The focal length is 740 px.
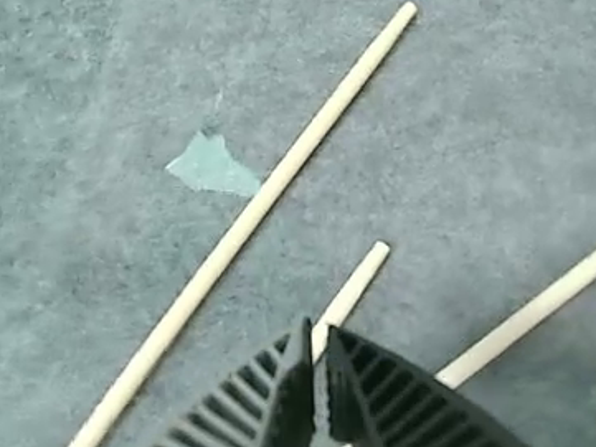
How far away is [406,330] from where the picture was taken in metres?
0.19

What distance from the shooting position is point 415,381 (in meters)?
0.11

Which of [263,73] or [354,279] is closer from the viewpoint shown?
[354,279]

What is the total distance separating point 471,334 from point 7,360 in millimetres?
129

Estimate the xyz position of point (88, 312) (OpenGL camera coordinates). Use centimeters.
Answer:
(-5.8, -2.5, -21.7)

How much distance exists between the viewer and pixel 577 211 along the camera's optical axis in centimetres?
19.4

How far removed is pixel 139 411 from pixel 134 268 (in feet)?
0.13

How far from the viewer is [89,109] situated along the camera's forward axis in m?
0.24

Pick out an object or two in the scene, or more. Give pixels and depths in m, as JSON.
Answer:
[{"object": "long chopstick", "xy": [230, 253], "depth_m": 0.212}, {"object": "pale scrap", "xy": [213, 169], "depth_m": 0.225}, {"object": "short-looking chopstick", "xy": [357, 277], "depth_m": 0.200}]

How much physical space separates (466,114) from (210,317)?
9.3 cm

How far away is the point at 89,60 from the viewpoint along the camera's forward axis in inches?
9.85

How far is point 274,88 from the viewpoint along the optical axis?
0.755ft

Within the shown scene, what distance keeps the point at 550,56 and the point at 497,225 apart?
0.06 meters

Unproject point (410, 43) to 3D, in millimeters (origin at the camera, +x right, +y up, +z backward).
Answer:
(34, 55, -225)

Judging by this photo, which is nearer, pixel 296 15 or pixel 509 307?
pixel 509 307

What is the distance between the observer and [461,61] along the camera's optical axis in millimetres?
219

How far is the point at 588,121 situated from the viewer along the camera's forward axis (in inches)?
7.97

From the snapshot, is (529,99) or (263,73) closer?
(529,99)
